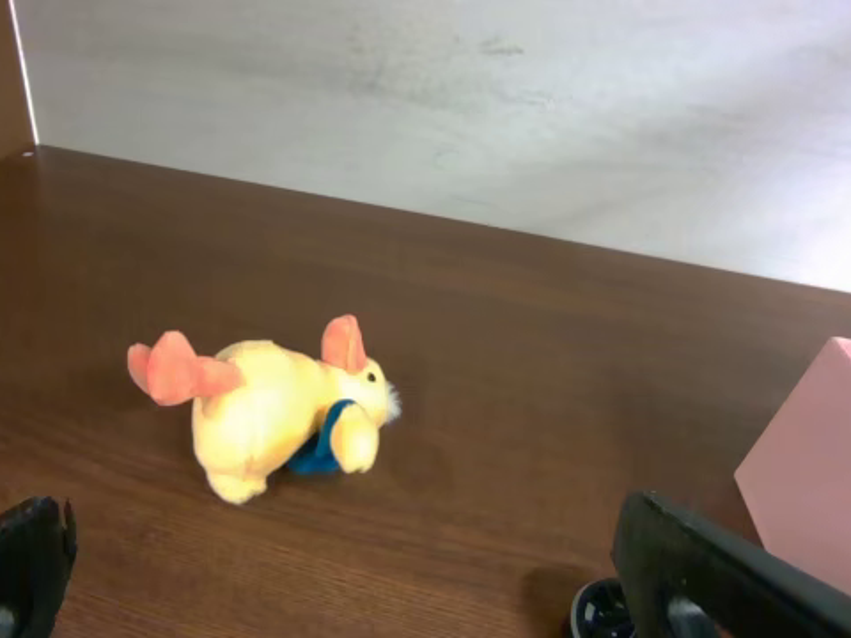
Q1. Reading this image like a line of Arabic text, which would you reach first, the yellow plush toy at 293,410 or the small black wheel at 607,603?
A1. The small black wheel.

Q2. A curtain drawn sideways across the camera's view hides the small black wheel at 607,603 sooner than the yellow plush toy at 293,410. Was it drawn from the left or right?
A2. Right.

